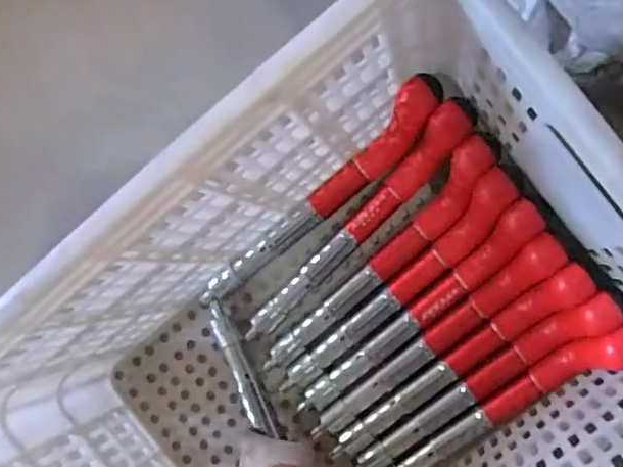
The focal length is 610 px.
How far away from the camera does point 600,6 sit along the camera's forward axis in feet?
1.622

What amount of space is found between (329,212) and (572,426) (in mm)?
321

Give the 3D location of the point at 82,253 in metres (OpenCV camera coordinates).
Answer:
(-0.146, 0.014, 0.407)

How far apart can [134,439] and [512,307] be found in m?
0.447

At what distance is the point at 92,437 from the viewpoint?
2.066ft

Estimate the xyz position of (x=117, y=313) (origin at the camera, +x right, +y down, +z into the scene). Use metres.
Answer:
(-0.176, 0.074, 0.573)

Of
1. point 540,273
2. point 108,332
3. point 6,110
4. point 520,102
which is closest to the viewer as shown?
point 520,102

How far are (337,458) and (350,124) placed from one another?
1.200ft

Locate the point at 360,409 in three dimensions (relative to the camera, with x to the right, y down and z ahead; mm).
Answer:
(52, 189, 635)

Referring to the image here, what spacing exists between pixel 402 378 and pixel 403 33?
343mm

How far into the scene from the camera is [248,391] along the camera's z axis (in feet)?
2.117

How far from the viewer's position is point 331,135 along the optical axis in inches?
21.13

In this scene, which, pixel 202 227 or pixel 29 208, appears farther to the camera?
pixel 29 208

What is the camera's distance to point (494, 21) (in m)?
0.361

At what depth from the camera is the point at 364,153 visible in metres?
0.630

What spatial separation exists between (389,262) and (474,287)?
91 millimetres

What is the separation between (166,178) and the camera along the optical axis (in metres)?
0.396

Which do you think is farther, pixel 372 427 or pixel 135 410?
pixel 135 410

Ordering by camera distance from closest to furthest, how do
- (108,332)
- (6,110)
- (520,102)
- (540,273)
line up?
(520,102), (540,273), (108,332), (6,110)

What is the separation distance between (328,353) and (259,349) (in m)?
0.081

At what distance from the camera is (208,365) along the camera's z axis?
697mm

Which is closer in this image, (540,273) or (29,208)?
(540,273)

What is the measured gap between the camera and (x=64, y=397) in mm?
642
